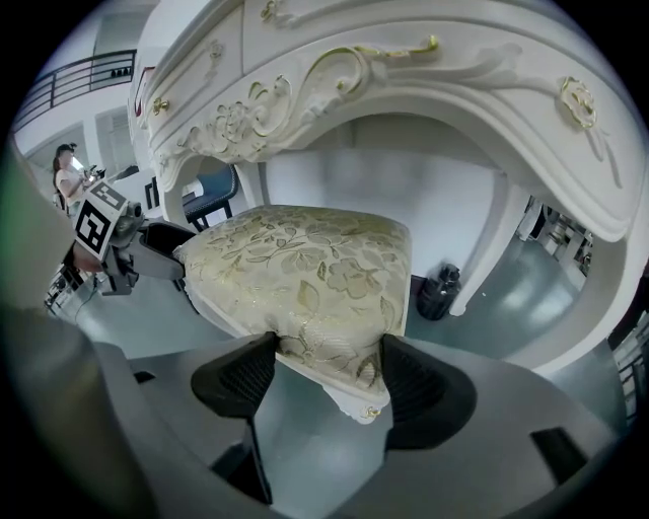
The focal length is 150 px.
1. From where the camera sits, does point <231, 215> lie nearer than the gold-patterned stool @ <305, 265>? True or false?
false
